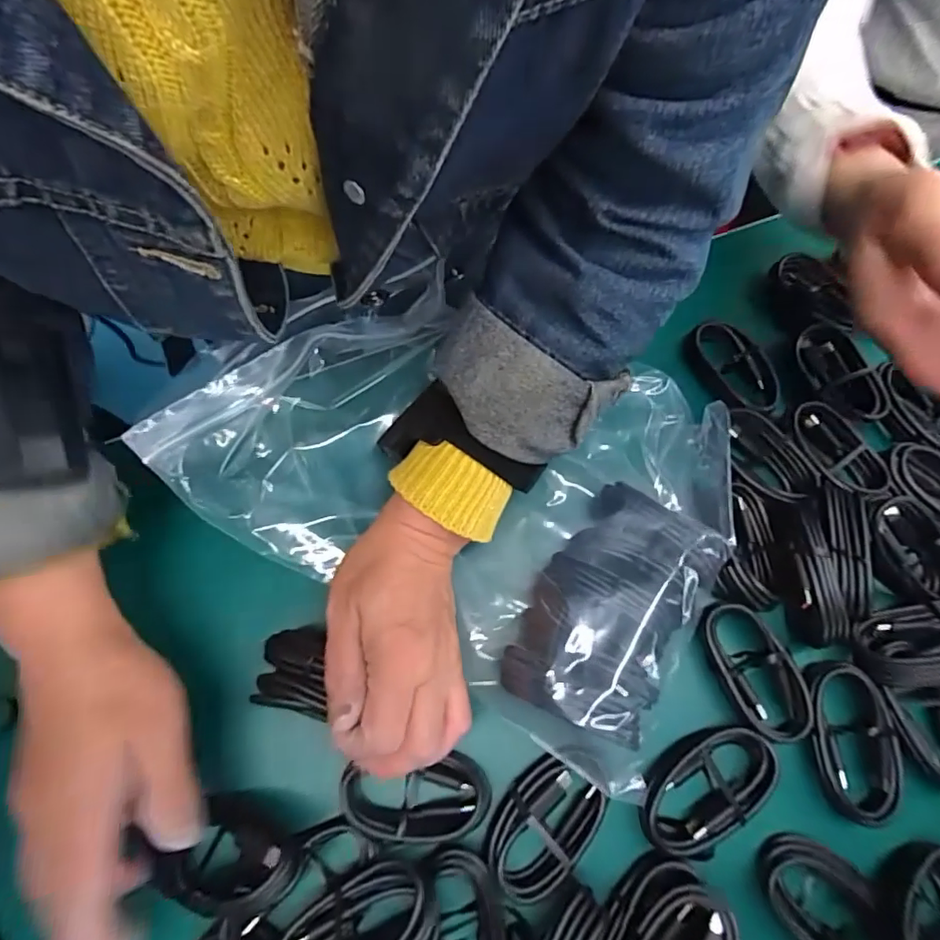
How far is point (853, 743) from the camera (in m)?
0.27
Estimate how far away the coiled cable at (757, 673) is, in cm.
29.2
